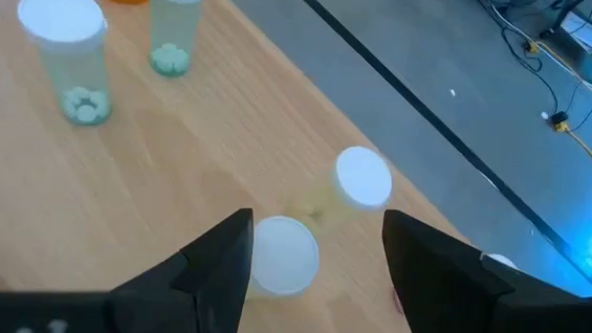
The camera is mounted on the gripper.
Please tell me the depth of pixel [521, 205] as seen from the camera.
Around 71.0 in.

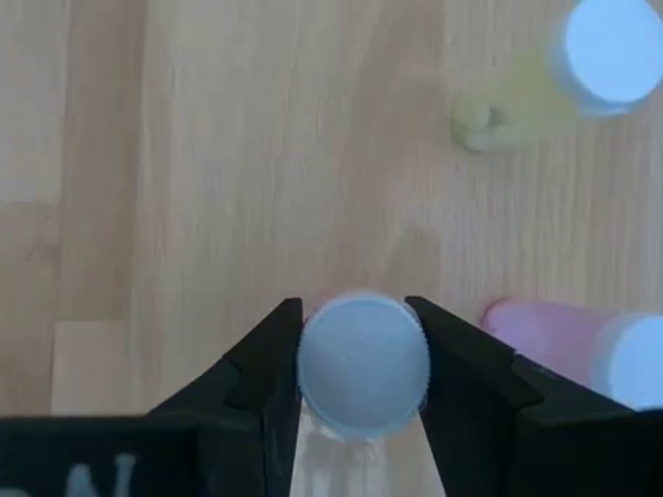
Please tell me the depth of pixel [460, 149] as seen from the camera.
Around 6.3 in.

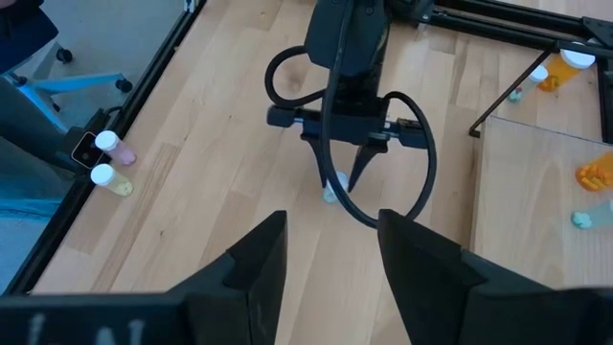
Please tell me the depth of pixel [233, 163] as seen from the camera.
Around 18.1 in.

